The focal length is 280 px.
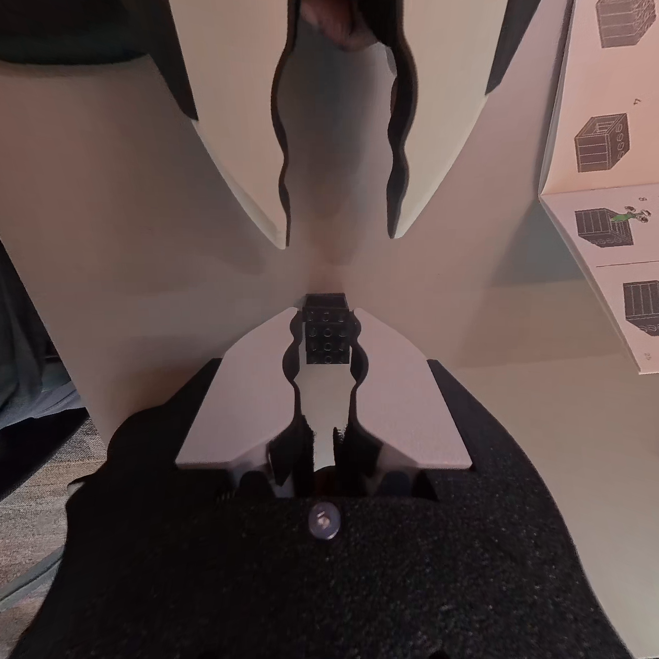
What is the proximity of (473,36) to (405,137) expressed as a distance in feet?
0.083

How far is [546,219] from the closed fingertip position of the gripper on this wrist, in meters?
0.140

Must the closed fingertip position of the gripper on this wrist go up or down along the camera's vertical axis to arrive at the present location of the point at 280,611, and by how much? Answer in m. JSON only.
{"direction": "down", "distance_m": 0.049}

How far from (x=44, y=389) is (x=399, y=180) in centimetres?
27.3

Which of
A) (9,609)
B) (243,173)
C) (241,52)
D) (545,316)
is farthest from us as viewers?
(9,609)

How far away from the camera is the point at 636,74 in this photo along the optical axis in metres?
0.133

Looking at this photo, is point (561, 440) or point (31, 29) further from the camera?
point (561, 440)

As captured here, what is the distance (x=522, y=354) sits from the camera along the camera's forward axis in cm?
19.4

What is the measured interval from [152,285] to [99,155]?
67 millimetres

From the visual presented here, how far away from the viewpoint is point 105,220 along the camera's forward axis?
5.93 inches

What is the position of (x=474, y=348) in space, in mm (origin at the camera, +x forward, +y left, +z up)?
(191, -100, -13)

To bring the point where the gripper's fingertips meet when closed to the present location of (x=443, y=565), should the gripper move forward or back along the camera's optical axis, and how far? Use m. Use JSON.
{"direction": "back", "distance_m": 0.100}

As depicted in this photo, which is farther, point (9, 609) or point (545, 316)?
point (9, 609)

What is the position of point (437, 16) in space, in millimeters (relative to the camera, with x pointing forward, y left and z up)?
(68, -26, 76)

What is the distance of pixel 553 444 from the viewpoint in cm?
22.7

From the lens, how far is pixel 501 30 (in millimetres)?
71

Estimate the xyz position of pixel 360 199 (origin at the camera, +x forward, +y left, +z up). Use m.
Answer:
(0.152, -0.017, 0.072)

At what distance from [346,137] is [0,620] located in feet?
9.138

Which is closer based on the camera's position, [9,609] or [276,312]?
[276,312]

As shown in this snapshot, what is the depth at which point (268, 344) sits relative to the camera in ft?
0.334

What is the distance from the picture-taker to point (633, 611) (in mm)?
336

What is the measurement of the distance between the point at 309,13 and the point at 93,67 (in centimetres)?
10.6

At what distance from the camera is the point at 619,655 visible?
0.130 ft

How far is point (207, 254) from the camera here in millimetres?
160

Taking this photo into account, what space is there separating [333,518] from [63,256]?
0.654 ft

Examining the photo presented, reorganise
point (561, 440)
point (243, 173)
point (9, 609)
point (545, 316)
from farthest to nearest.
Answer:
point (9, 609) → point (561, 440) → point (545, 316) → point (243, 173)

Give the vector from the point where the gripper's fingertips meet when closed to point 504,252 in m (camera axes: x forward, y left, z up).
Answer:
(0.022, -0.107, 0.039)
